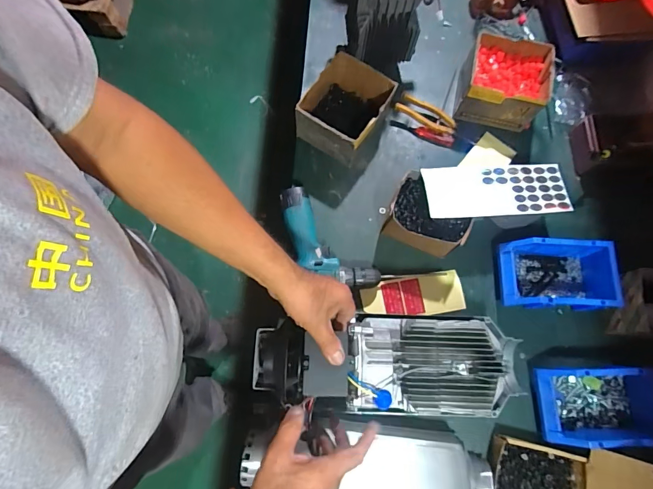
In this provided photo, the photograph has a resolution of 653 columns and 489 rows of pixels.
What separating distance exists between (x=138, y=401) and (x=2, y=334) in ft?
0.518

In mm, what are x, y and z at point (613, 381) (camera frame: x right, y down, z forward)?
(501, 239, 671)

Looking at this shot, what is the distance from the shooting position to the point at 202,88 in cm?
161.3

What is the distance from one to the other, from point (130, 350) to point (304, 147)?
570 mm

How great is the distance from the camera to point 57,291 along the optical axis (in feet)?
0.724

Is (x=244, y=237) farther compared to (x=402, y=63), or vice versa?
(x=402, y=63)

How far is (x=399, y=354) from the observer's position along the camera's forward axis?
50.7cm

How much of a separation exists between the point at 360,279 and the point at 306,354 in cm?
21.3

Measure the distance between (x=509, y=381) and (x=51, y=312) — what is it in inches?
23.07

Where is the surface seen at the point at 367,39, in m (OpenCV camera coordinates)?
(0.077, -0.383, 0.715)

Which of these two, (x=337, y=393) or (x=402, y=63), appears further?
(x=402, y=63)

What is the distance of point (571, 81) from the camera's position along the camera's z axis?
0.830 meters

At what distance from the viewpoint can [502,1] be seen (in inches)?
33.09

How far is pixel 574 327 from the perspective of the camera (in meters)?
0.713

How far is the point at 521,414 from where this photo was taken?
0.658 m

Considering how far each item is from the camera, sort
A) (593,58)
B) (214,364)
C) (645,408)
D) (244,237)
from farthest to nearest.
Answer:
1. (214,364)
2. (593,58)
3. (645,408)
4. (244,237)

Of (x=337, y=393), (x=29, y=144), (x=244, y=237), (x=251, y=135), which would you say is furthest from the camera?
(x=251, y=135)

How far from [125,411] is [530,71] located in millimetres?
865

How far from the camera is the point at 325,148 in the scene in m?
0.769

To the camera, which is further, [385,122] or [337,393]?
[385,122]

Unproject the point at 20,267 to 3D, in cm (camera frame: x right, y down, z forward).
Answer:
(-15.8, 1.2, 19.8)

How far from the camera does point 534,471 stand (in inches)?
24.78

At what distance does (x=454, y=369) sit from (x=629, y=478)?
33.6 cm
